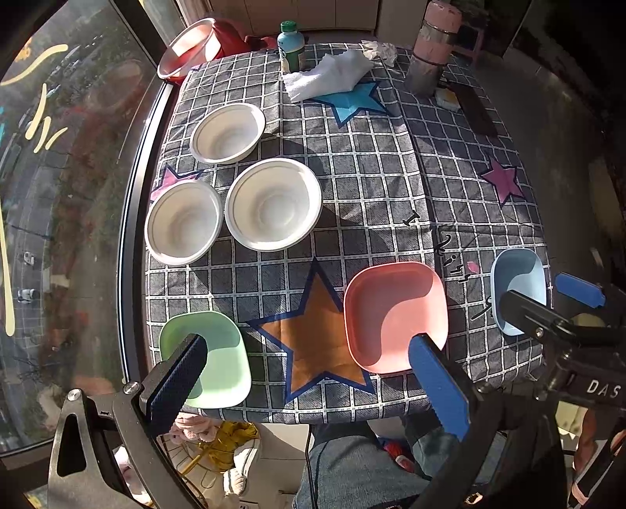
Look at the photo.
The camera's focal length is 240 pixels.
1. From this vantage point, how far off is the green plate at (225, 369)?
Roughly 13.9 inches.
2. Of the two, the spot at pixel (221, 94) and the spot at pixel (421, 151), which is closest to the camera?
The spot at pixel (421, 151).
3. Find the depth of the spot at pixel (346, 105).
Roughly 15.9 inches.
